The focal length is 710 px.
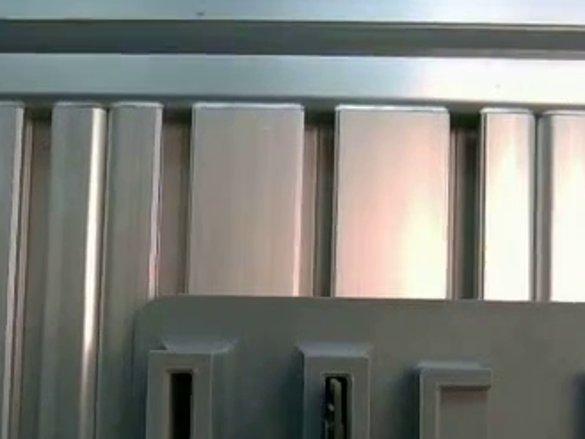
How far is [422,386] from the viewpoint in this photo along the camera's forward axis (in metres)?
0.17

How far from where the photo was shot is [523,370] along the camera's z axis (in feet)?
0.59

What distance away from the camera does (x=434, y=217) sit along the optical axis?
19.3 cm

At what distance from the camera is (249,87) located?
19.8cm

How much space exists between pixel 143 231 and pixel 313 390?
0.210 feet

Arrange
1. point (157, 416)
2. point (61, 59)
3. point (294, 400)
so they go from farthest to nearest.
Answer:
point (61, 59) > point (294, 400) > point (157, 416)

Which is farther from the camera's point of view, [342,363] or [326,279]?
[326,279]

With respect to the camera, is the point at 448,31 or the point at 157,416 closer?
the point at 157,416

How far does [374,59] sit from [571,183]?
6.3 centimetres

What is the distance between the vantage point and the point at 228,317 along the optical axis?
183mm

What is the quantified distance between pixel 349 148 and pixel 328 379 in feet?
0.21

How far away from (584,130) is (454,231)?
45 millimetres

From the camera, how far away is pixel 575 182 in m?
0.20

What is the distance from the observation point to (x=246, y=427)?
0.585 ft

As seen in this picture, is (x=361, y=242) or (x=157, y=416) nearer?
(x=157, y=416)

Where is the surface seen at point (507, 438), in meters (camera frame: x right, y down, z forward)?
(0.056, 0.056, 0.179)

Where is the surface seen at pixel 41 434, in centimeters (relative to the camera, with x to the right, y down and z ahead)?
(-6.8, 5.8, 18.3)

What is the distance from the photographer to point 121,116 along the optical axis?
197 millimetres

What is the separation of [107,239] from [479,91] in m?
0.11

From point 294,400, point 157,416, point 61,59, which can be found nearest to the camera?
point 157,416

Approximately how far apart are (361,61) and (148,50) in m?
0.06

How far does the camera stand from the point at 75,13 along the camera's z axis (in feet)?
0.66

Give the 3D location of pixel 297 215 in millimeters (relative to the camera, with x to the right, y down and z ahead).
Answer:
(1, -1, 193)
